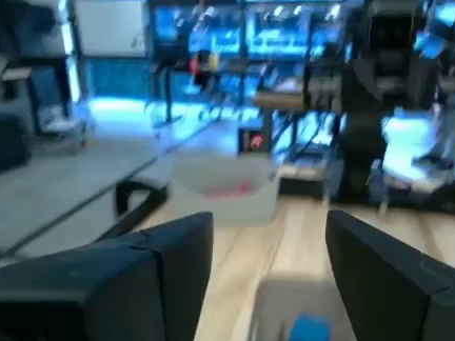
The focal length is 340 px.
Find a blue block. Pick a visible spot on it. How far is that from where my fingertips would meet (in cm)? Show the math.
Where the fingertips would meet: at (268, 227), depth: about 11.0 cm
Blue block: at (310, 334), depth: about 29.1 cm
Ahead = object depth - fingertip depth = 29.1 - 11.0 = 18.1 cm
Right of the fingertips: about 5.2 cm
Down from the fingertips: about 12.3 cm
Straight-line distance = sqrt(ahead^2 + right^2 + down^2) = sqrt(18.1^2 + 5.2^2 + 12.3^2) = 22.5 cm
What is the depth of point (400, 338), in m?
0.066
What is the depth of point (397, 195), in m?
0.663
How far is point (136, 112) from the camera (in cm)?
482.2
